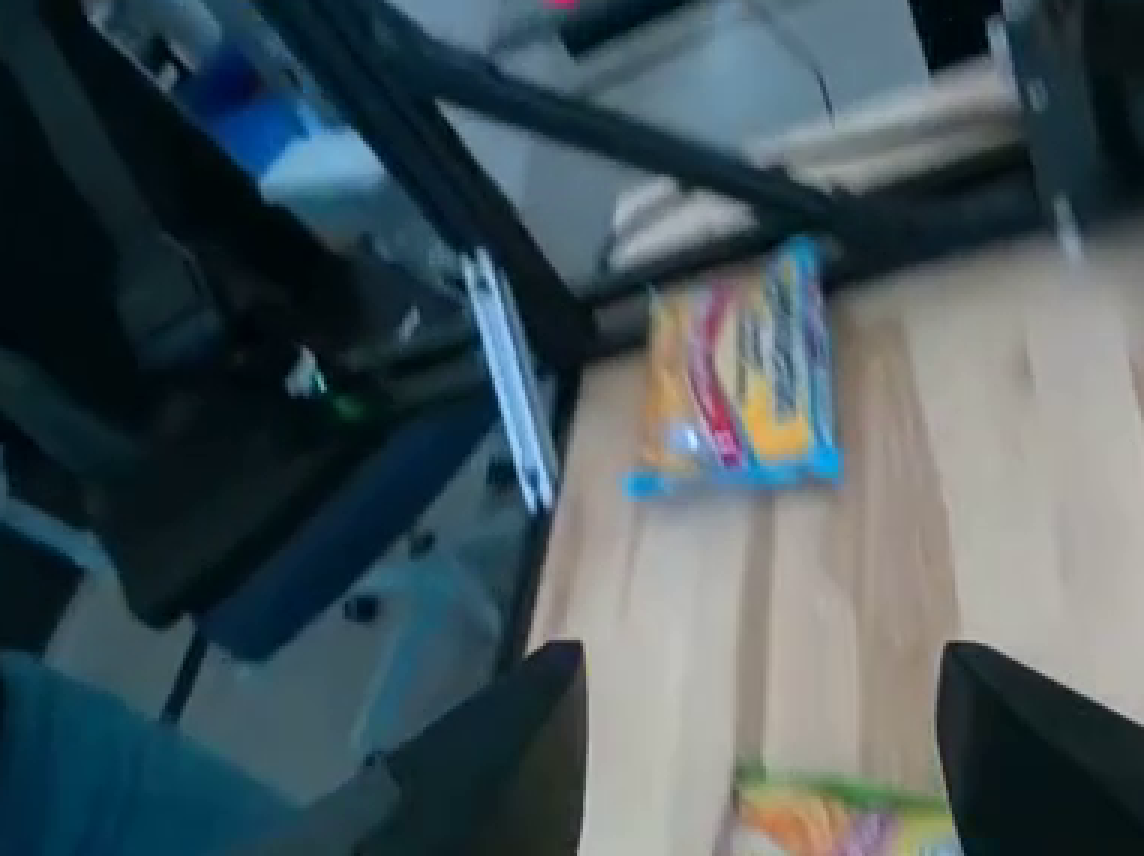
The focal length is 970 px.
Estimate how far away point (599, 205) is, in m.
0.67
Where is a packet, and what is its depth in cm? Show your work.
Pixel: (740, 428)
Edge pixels: (650, 376), (827, 358)
Apparent span = sqrt((827 - 650)**2 + (376 - 358)**2) = 178 px
Physical span ~ 9.9 cm
Distance from the camera = focal length * physical span / apparent span = 970 * 9.9 / 178 = 53.9 cm
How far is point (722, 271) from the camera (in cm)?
60.5
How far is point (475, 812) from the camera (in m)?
0.07
